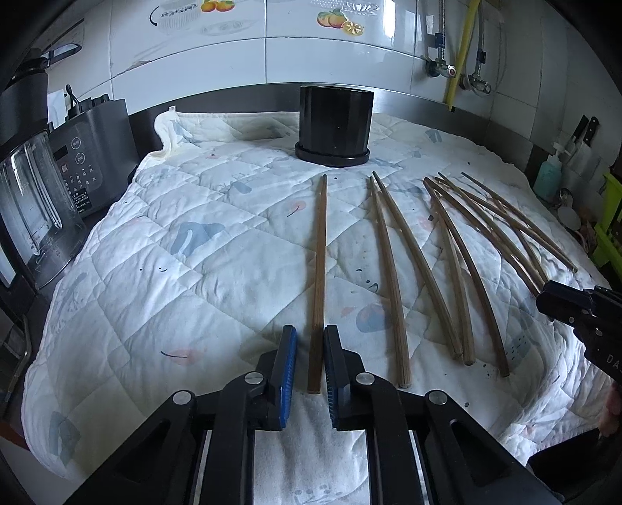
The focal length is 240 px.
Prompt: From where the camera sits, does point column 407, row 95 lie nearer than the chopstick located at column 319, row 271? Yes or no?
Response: no

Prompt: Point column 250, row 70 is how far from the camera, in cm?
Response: 33.1

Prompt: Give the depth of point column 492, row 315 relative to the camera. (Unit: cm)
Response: 13.0

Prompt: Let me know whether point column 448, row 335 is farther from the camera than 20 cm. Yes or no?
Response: no

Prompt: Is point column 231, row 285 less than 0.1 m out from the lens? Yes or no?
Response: no

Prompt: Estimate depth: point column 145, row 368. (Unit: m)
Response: 0.106

